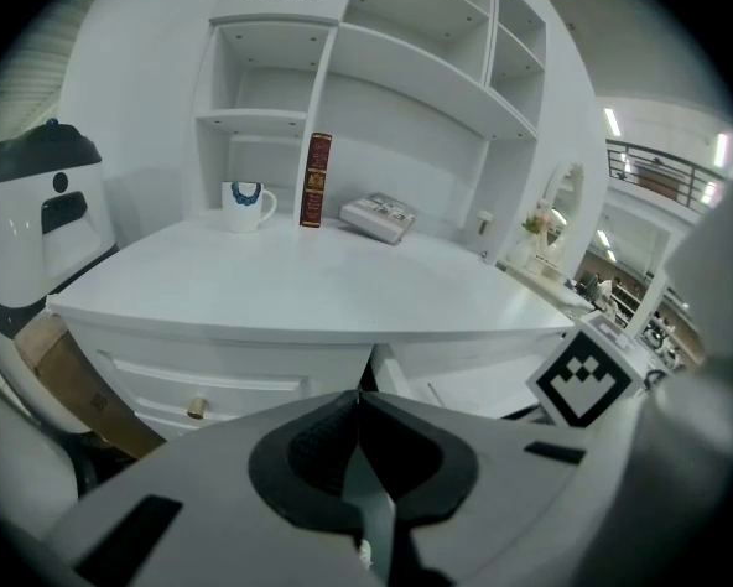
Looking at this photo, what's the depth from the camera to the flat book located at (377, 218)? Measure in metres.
0.470 m.
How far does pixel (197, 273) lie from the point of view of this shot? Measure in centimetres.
16.7 cm.
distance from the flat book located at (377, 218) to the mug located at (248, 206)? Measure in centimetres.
30.5 cm.
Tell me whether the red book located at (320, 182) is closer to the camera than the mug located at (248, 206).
No.
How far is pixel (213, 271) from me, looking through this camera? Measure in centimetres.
17.7 cm.
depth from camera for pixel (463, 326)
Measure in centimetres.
20.0 cm.
